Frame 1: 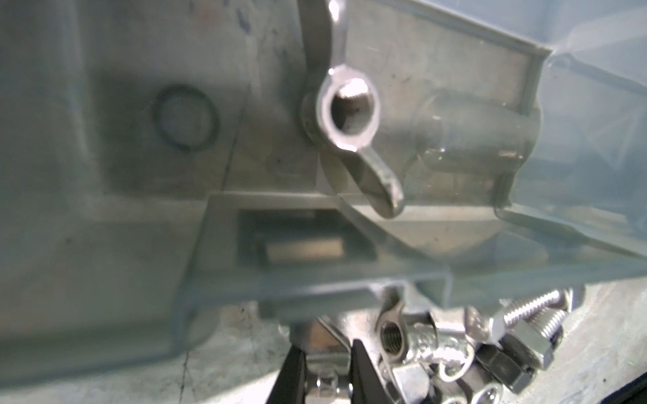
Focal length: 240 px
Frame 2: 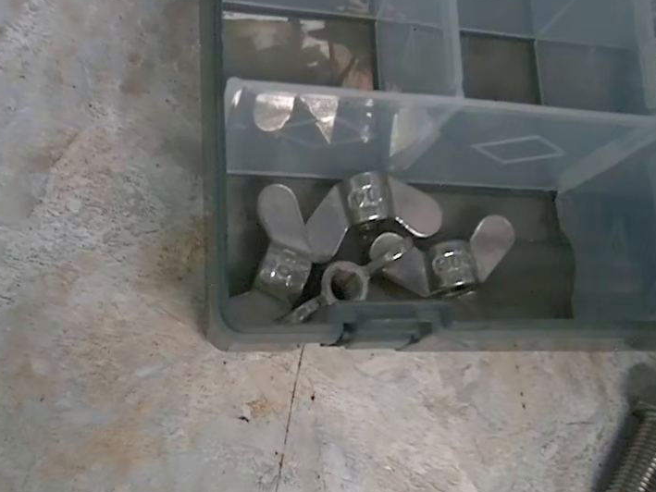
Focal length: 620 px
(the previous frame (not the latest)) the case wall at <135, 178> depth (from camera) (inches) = 2.5
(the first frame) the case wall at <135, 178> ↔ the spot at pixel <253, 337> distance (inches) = 2.4
